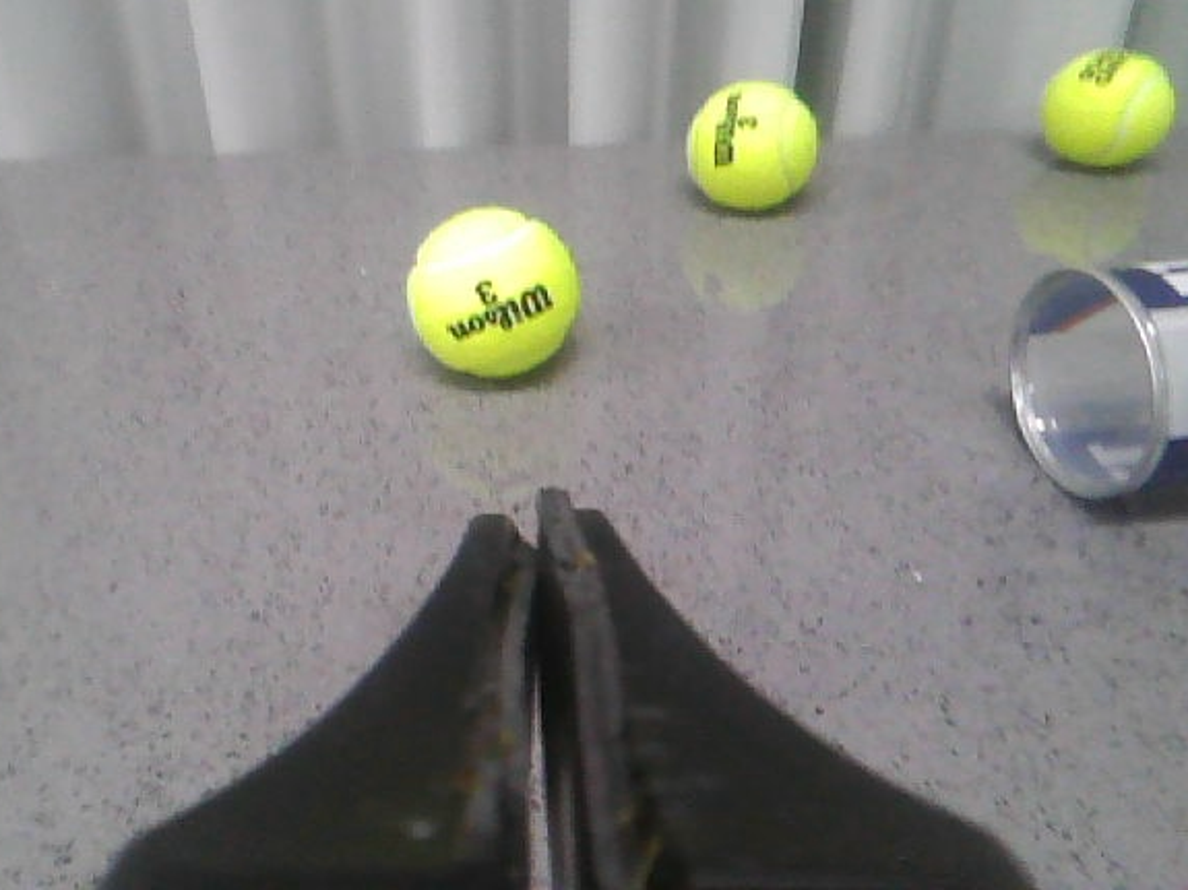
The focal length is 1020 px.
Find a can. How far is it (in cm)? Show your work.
Location: (1131, 430)
Edge pixels: (1101, 271), (1101, 498)
Span in pixels = 498 - 271 = 227 px
Physical span ~ 7.2 cm
Depth = focal length * physical span / span in pixels = 1020 * 7.2 / 227 = 32.4 cm
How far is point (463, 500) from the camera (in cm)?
33.9
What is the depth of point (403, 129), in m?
0.647
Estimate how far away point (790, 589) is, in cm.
30.2
